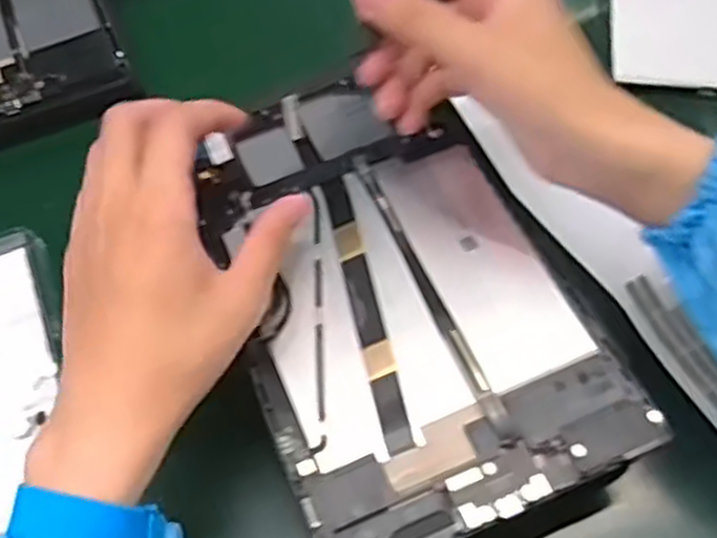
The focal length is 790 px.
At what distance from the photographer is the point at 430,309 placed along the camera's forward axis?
36.0 centimetres

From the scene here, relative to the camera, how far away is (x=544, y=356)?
1.130 ft

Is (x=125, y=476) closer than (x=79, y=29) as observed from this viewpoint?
Yes

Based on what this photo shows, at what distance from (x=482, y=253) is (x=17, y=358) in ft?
0.805

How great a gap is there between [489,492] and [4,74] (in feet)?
1.294

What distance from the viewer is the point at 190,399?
0.299m

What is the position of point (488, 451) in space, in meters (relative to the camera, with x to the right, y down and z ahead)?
(0.053, 0.074, 0.324)

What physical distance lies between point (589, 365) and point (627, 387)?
0.056ft

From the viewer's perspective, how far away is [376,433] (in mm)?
331

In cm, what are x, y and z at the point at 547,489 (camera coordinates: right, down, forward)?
(7.4, 8.6, 31.4)

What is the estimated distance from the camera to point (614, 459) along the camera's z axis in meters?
0.320

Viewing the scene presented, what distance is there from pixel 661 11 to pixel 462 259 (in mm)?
335

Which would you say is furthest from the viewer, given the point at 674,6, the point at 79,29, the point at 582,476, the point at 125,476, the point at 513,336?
the point at 674,6

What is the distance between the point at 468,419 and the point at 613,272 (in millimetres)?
129

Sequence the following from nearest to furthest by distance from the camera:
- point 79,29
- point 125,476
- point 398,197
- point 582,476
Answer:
1. point 125,476
2. point 582,476
3. point 398,197
4. point 79,29

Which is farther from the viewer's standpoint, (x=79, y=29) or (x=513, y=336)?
(x=79, y=29)

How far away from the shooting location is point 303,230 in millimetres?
382

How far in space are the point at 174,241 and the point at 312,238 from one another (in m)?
0.093

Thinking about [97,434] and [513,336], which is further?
[513,336]

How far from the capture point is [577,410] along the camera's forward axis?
33.0 cm

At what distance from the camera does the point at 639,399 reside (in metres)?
0.332

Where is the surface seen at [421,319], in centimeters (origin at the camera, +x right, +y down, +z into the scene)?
(2.8, 2.3, 35.8)

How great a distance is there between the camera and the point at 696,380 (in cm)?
38.9
